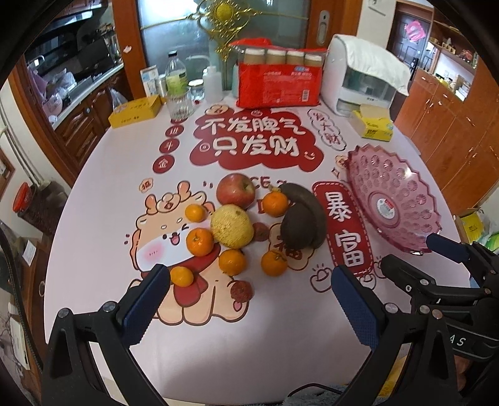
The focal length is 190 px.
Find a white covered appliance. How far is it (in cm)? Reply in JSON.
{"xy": [358, 78], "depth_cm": 41.4}
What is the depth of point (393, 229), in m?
0.322
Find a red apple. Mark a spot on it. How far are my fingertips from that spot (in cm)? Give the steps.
Where the fingertips would meet: at (247, 261), depth ≈ 13.1 cm
Red apple: at (235, 190), depth ≈ 30.0 cm
Ahead = object depth - fingertip depth = 30.0 - 13.1 = 16.9 cm
Right of the fingertips ≈ -2.0 cm
Down from the fingertips ≈ -6.8 cm
Straight-line distance = √(ahead² + right² + down²) = √(16.9² + (-2.0)² + (-6.8)²) = 18.3 cm
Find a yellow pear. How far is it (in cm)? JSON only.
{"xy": [231, 226], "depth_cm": 25.3}
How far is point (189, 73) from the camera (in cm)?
51.2
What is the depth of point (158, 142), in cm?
44.9
